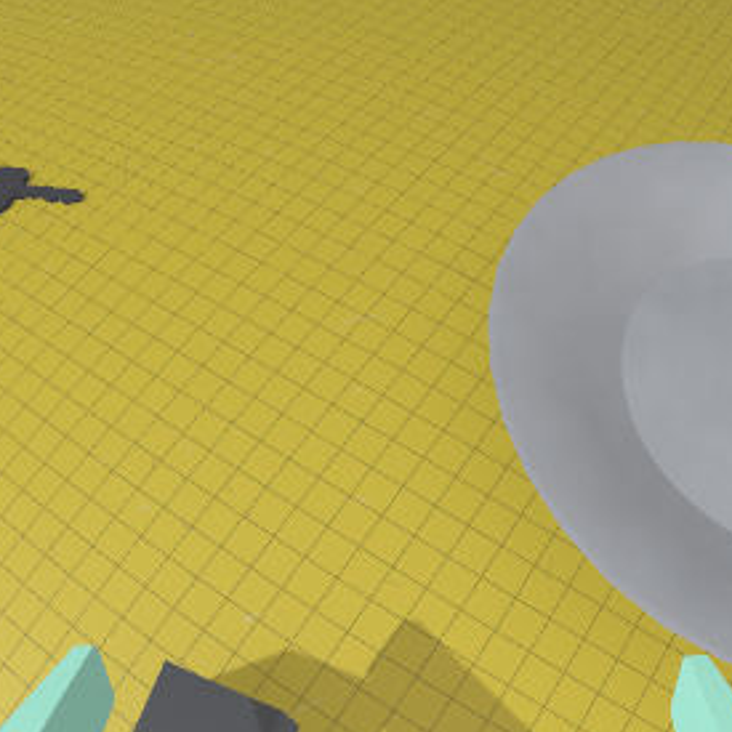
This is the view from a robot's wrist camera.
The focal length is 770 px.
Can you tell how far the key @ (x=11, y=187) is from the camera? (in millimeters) 274 millimeters
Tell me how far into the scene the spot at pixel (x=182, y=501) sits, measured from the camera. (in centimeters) 20.2 centimeters
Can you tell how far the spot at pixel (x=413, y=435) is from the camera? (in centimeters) 21.0 centimeters
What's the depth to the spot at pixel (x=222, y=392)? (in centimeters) 22.0 centimeters
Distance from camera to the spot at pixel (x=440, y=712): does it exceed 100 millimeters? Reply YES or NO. YES
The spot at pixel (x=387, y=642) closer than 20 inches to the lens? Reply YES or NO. YES
